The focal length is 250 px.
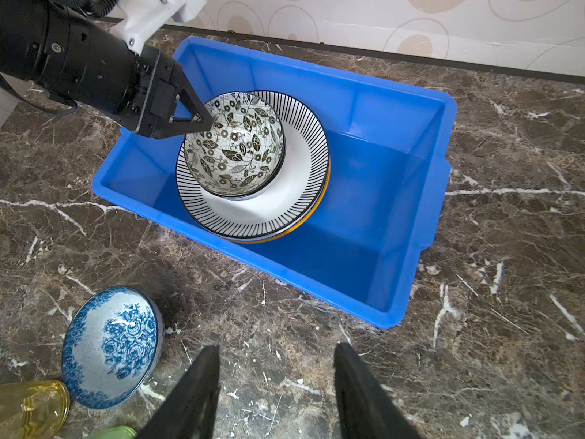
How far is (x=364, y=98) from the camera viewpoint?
0.310 m

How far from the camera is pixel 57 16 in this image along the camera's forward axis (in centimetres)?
15.0

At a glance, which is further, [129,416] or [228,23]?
[228,23]

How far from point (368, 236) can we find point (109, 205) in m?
0.401

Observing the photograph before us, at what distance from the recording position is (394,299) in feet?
0.720

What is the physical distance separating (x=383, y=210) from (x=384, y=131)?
101 millimetres

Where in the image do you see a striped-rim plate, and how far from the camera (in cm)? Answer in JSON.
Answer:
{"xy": [268, 212], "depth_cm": 31.6}

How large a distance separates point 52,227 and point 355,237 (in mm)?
475

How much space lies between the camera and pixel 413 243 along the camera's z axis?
233 mm

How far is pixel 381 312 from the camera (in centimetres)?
21.7

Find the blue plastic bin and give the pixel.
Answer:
(305, 266)

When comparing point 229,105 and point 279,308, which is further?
point 279,308

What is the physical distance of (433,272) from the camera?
0.318 m

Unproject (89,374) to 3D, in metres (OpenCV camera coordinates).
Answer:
(-0.238, 0.169, 0.274)

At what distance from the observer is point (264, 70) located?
33.0 centimetres

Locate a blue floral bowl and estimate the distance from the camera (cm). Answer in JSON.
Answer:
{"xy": [112, 346], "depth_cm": 30.3}

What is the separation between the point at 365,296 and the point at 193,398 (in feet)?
0.893

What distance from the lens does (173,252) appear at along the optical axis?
0.349 metres

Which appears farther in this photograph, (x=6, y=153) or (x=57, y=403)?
(x=6, y=153)

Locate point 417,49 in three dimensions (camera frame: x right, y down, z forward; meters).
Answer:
(0.215, -0.277, 0.438)
